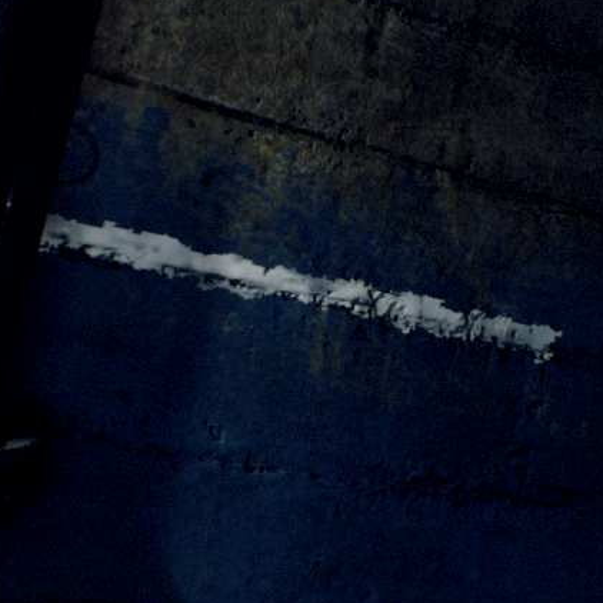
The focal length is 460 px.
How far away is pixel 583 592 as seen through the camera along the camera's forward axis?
0.99 m

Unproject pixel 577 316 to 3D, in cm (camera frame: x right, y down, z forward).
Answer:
(63, 3, 103)

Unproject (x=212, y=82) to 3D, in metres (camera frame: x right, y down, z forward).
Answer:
(-0.18, -0.44, 0.91)

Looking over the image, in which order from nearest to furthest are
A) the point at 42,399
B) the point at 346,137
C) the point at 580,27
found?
the point at 42,399, the point at 346,137, the point at 580,27

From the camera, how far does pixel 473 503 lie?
0.96 m

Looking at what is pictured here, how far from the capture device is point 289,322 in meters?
0.91

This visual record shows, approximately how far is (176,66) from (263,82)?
0.17 metres

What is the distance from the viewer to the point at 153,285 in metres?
0.87

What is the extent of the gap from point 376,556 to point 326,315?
49cm

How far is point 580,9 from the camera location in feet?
3.52

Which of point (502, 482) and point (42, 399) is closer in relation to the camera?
point (42, 399)

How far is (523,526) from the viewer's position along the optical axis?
0.98 metres

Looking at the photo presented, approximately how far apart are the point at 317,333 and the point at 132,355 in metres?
0.35

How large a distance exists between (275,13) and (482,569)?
4.05ft

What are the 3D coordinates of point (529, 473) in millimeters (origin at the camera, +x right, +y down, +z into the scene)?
(497, 375, 986)

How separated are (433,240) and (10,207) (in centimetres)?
77

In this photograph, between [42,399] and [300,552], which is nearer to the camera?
[42,399]

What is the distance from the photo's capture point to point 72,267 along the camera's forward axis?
2.77ft

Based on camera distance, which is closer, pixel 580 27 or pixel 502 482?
pixel 502 482

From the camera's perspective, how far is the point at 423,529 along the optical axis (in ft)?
3.07

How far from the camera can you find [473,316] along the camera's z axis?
98 centimetres

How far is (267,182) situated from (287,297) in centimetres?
24

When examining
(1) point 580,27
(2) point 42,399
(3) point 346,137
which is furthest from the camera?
(1) point 580,27
